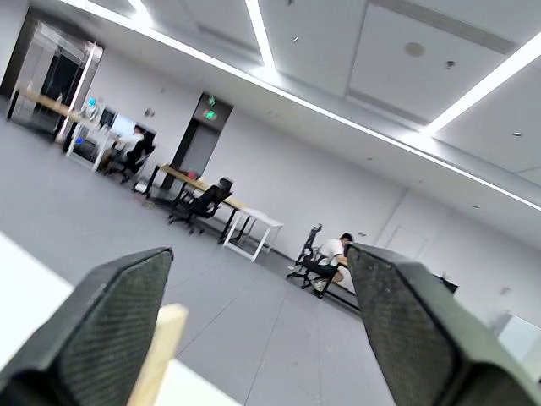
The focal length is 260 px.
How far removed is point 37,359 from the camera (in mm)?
47

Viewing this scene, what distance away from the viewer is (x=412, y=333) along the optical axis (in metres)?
0.06

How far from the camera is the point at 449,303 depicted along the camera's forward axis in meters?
0.06

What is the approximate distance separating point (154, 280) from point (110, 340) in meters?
0.02

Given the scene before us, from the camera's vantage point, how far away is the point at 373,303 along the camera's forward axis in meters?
0.08

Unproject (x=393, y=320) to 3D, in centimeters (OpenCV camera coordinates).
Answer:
(3.5, 2.7, 7.0)

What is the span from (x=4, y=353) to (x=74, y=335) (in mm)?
427

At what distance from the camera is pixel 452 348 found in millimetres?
51

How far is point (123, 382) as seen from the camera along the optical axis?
0.226 feet

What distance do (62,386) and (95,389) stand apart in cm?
1.1

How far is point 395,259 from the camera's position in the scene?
74 mm

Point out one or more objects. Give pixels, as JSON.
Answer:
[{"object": "wooden leg", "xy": [166, 334]}]

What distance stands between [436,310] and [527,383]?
1.9 cm

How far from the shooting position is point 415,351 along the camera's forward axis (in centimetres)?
6.2

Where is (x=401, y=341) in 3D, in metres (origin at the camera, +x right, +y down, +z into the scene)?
(0.035, 0.031, 0.067)
